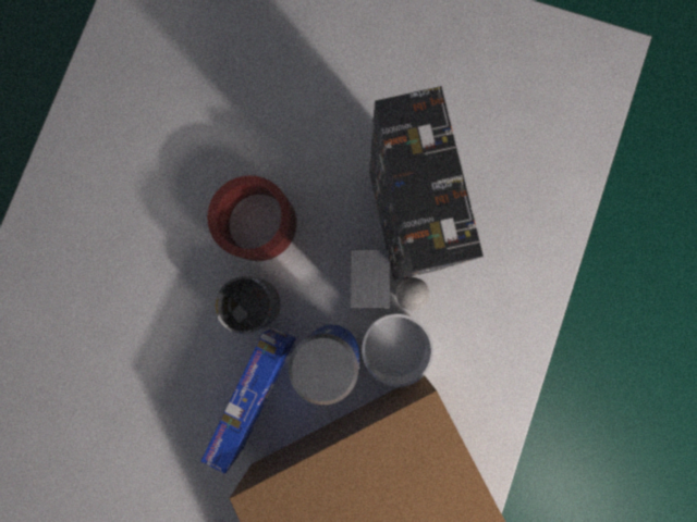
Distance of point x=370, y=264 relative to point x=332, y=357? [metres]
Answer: 0.095 metres
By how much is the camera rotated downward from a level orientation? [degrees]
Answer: 85 deg
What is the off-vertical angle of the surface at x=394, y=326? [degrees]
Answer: 90 deg
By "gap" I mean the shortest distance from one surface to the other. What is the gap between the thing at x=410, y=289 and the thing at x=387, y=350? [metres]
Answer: 0.007 metres
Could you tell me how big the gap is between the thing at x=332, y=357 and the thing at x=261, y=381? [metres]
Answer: 0.014 metres
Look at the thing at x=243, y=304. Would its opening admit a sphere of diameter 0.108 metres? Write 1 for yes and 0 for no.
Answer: 0
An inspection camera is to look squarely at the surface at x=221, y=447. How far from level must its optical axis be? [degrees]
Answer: 90 deg
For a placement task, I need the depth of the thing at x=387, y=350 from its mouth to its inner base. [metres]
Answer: 0.035 metres
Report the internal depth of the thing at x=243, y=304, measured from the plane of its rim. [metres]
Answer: 0.045 metres
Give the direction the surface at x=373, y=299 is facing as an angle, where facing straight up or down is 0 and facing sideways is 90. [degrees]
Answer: 0 deg
